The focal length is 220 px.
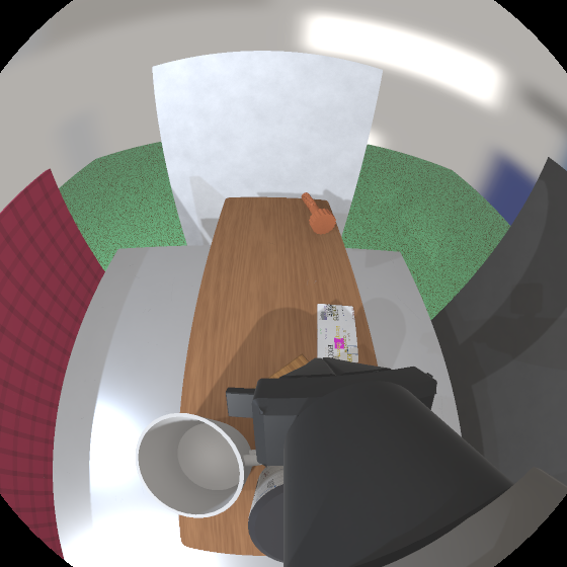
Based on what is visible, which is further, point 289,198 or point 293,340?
point 289,198

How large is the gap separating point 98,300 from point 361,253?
0.479m

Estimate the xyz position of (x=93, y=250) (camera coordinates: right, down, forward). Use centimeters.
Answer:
(-163.2, -28.3, 138.0)

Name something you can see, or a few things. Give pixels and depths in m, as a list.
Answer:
- mug (193, 464): 0.163 m
- card (337, 332): 0.281 m
- bolt (320, 218): 0.377 m

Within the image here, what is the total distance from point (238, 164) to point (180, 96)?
27.3 cm

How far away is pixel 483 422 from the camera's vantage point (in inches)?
13.74

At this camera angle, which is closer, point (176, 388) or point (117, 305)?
point (176, 388)

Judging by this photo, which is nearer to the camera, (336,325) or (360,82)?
(336,325)

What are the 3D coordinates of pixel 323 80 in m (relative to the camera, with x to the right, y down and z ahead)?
(0.101, -0.511, 0.380)

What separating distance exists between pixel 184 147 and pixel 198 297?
0.489 m

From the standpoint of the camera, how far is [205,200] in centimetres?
66.1

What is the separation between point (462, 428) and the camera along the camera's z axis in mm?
423

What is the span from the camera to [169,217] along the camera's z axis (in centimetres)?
166.1

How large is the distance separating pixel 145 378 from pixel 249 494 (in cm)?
18.5

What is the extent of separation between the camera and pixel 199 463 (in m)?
0.165

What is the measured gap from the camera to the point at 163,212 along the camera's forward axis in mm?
1712

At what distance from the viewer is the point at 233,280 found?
32.6 cm

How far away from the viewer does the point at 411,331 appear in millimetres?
287
